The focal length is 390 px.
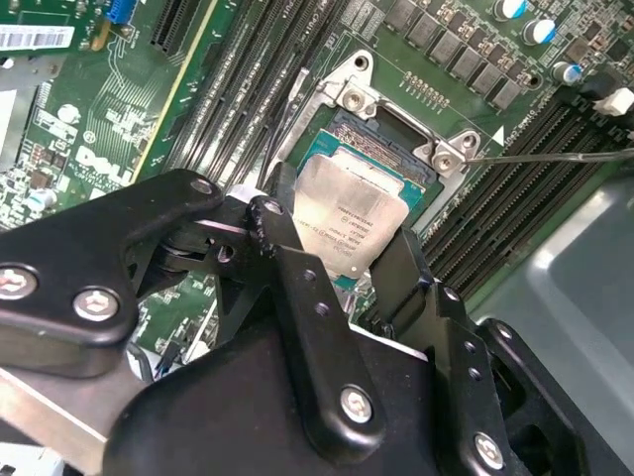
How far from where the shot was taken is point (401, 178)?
0.475 ft

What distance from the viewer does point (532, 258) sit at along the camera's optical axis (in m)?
0.19

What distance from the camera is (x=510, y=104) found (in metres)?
0.16

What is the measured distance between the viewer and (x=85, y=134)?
0.559 feet

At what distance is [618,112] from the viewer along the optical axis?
0.469ft

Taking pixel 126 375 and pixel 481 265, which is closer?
pixel 126 375

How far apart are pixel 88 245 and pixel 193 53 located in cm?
8.1

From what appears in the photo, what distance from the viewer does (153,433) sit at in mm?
52

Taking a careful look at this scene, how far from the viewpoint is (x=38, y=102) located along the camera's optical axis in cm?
16.5

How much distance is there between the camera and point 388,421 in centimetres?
7.2

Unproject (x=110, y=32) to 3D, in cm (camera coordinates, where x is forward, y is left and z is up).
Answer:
(15.2, 8.0, 8.0)

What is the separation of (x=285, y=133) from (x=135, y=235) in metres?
0.10

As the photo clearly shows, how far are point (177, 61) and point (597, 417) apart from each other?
201 millimetres

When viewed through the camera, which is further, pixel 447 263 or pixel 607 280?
pixel 447 263

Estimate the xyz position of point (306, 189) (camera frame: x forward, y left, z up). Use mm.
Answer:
(142, 3, 16)

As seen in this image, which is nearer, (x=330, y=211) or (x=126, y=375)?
(x=126, y=375)
